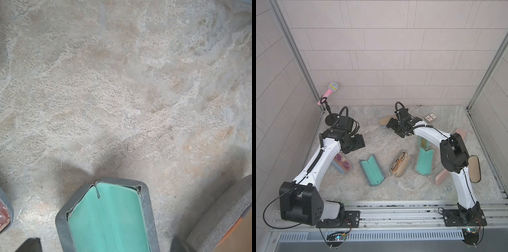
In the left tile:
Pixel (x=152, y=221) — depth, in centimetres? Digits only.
21.5
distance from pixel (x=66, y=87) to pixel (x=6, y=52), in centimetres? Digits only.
6.6
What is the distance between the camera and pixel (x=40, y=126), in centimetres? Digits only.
21.3
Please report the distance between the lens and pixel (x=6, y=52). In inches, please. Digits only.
7.6
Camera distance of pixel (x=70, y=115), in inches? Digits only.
8.8
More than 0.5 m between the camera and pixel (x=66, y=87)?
No
